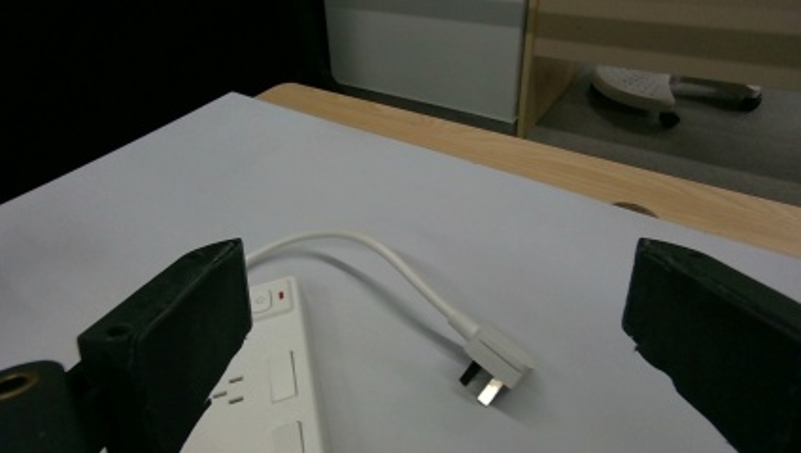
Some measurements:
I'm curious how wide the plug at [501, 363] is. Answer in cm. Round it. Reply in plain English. The estimated width of the plug at [501, 363] is 3 centimetres.
